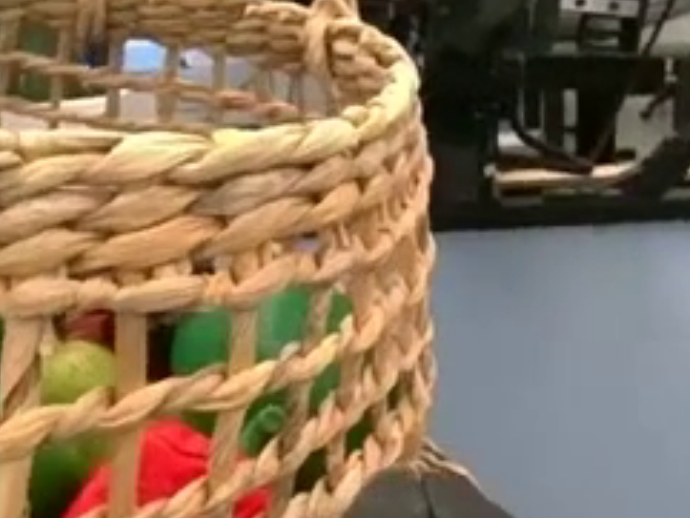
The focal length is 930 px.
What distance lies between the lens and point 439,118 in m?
0.728

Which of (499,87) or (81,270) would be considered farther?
(499,87)

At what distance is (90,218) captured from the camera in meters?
0.162

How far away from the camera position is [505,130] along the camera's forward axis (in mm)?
799

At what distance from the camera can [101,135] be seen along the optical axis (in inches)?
6.47

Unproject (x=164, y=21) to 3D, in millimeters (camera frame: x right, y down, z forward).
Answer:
(-73, -94, 382)

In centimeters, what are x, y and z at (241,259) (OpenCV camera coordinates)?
(-2.0, 0.0, 17.9)

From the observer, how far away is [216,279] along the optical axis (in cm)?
17.4

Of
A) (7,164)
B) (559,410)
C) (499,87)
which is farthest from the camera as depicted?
(499,87)

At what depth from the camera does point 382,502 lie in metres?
0.094

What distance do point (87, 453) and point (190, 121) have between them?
0.244 meters

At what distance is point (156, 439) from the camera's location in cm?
18.3

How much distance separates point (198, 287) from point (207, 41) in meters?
0.229

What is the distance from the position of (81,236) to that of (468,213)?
23.34 inches

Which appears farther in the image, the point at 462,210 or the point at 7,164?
the point at 462,210

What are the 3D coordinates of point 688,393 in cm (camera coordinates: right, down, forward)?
(17.0, 6.7, 45.7)

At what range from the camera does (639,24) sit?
567 millimetres

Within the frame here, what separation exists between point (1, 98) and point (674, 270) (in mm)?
430

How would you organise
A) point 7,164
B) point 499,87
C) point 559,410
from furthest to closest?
1. point 499,87
2. point 559,410
3. point 7,164

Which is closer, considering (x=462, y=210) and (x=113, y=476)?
(x=113, y=476)

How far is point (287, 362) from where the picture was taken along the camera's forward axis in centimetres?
19.0

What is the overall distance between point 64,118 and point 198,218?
263 millimetres

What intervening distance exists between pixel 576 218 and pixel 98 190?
61.5cm
